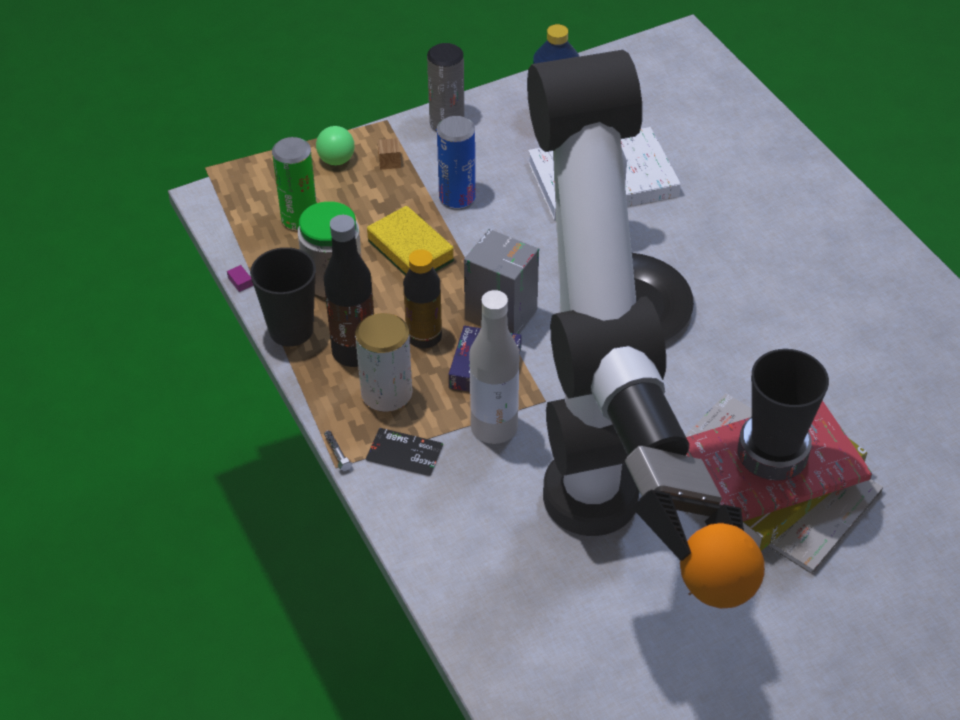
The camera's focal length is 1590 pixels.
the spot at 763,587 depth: 185 centimetres
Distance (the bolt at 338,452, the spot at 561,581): 33 centimetres
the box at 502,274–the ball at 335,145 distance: 41 centimetres
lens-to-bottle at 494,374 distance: 189 centimetres
